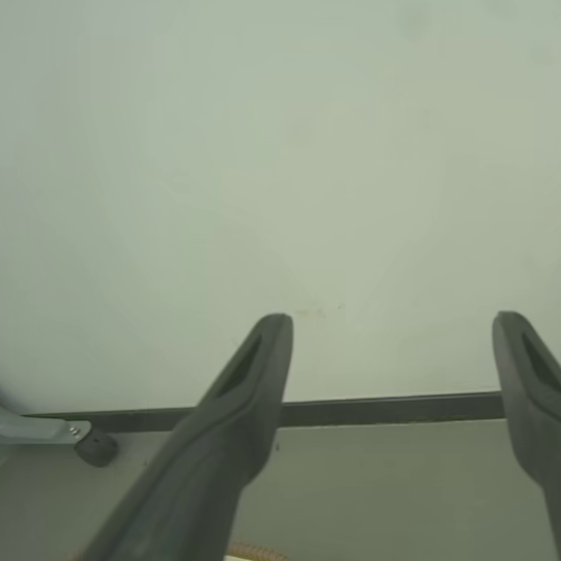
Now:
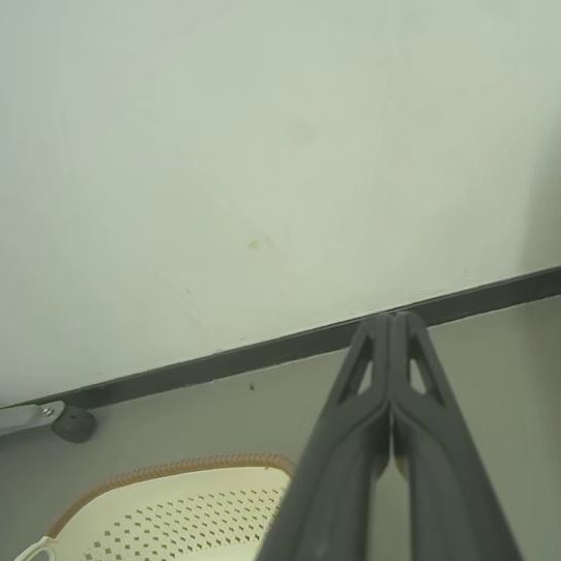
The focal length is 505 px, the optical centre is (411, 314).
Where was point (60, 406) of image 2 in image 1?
[87, 427]
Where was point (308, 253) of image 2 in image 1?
[358, 328]
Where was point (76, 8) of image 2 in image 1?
[174, 68]
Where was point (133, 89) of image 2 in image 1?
[215, 150]
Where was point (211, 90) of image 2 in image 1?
[291, 163]
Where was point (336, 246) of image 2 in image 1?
[387, 327]
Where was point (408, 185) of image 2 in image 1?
[471, 282]
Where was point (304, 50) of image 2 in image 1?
[390, 139]
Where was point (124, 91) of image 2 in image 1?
[206, 150]
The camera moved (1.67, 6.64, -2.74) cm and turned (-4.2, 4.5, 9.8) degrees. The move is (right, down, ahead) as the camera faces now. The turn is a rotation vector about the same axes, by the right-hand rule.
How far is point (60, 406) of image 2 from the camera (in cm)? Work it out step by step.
Same point in image 1: (87, 427)
Lens distortion: small
With the camera's turn undone = (87, 427) rotated by (4.2, -4.5, -9.8) degrees = (57, 452)
Disparity in y = 452 - 406 = 46 px
Pixels from centre = 452 - 314 = 138 px
Depth = (focal length * move down - pixels from centre * move ahead) / disparity = (505 * 6.64 - 138 * (-2.74)) / 46 = (3353.2 - (-378.12)) / 46 = 3731.32 / 46 = 81.1 cm
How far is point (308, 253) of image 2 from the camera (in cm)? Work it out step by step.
Same point in image 1: (358, 328)
Lens distortion: small
With the camera's turn undone = (358, 328) rotated by (4.2, -4.5, -9.8) degrees = (318, 303)
Disparity in y = 303 - 253 = 50 px
Pixels from centre = 303 - 314 = -11 px
Depth = (focal length * move down - pixels from centre * move ahead) / disparity = (505 * 6.64 - (-11) * (-2.74)) / 50 = (3353.2 - 30.14) / 50 = 3323.06 / 50 = 66.5 cm
